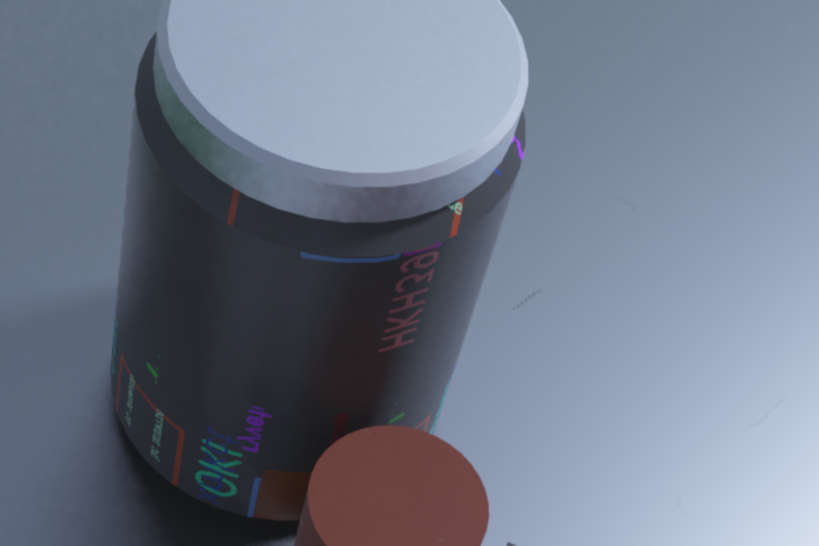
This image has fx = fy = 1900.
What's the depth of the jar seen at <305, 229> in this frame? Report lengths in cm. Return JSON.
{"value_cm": 38.9}
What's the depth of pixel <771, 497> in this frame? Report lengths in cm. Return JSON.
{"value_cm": 50.8}
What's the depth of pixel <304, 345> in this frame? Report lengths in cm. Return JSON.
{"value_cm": 41.4}
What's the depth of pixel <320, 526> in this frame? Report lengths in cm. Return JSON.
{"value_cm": 42.1}
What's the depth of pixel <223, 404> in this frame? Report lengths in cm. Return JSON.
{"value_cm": 43.7}
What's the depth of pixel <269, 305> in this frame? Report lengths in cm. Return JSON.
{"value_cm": 40.5}
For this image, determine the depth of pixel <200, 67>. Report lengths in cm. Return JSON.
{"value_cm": 38.9}
